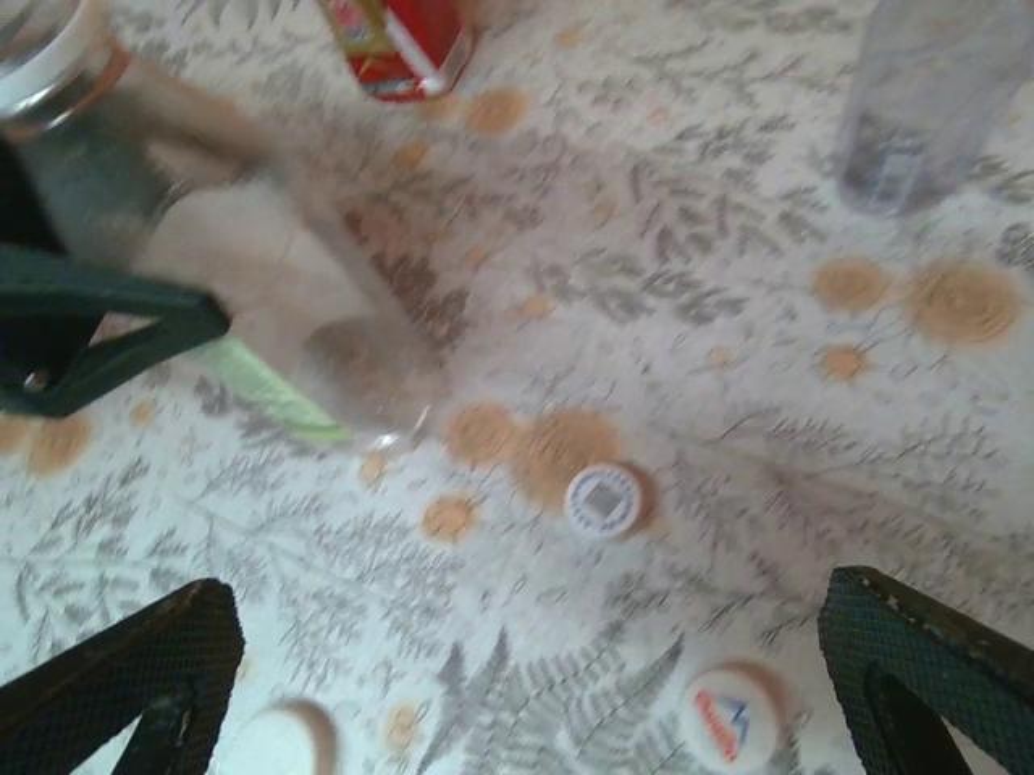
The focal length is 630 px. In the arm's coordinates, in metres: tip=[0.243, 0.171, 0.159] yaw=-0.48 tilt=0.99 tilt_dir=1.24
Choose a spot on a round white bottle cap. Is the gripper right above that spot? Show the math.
Round white bottle cap: pixel (731, 714)
Spot straight below the gripper: (627, 679)
Offset right in the picture ~ 0.034 m
Offset up in the picture ~ -0.013 m
Picture right, in the arm's axes = (cos(yaw), sin(yaw)) = (cos(-0.48), sin(-0.48)) = (0.887, -0.462)
Picture up, in the arm's axes = (-sin(yaw), cos(yaw)) = (0.462, 0.887)
Move = offset right * picture right + offset up * picture up = 0.034 * (0.887, -0.462) + (-0.013) * (0.462, 0.887) = (0.024, -0.027) m
Target = tip + move = (0.243, 0.171) + (0.024, -0.027) = (0.267, 0.144) m
Length of the move = sqrt(0.024**2 + (-0.027)**2) = 0.036 m
Lined up (within 0.02 m)? 0.036 >= 0.02, so no
